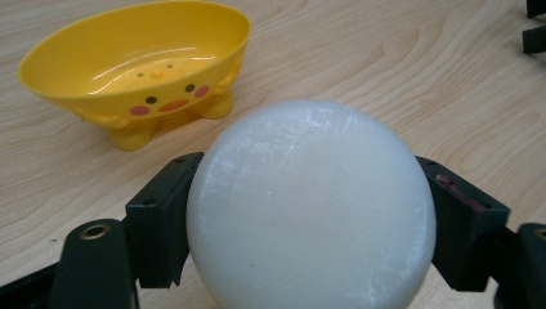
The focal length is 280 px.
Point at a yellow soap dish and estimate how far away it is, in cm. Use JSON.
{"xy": [138, 61], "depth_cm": 18.7}
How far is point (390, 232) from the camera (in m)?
0.07
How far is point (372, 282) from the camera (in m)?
0.06
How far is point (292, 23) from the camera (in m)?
0.27
